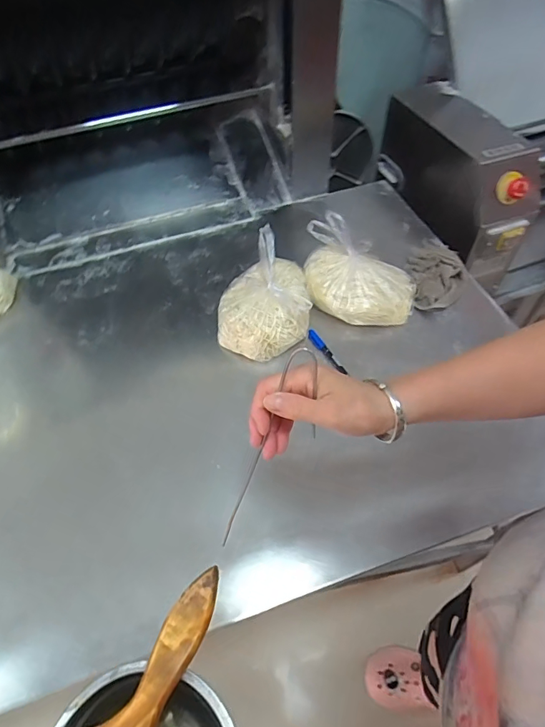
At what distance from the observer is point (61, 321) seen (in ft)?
2.72

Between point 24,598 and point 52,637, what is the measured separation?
0.07m

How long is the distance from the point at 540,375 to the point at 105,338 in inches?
26.54

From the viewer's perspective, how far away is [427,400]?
379mm

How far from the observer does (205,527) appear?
0.61 meters

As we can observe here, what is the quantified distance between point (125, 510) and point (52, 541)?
0.345 ft

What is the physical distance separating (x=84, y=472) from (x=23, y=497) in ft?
0.30

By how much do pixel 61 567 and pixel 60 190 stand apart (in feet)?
2.69

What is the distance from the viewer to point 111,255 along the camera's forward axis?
0.93 m

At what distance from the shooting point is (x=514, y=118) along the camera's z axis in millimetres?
1507

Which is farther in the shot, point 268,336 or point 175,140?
point 175,140

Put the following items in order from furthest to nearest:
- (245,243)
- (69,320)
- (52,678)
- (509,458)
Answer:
(245,243), (69,320), (509,458), (52,678)

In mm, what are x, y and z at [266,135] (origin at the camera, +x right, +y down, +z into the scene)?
(-14, -568, 1057)

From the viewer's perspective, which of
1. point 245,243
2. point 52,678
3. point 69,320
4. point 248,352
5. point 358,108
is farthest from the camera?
point 358,108

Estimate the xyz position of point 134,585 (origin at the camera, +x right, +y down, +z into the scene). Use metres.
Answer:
(-0.180, 0.288, 0.578)

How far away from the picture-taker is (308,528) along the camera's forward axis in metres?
0.62

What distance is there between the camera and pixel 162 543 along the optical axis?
610 millimetres

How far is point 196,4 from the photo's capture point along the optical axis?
79.1 centimetres

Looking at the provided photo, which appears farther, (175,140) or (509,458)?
(175,140)

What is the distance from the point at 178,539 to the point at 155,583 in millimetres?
59

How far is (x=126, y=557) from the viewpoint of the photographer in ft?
1.98

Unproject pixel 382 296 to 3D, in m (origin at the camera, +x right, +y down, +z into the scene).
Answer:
(0.192, -0.117, 0.765)

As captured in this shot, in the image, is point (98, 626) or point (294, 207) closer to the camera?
point (98, 626)
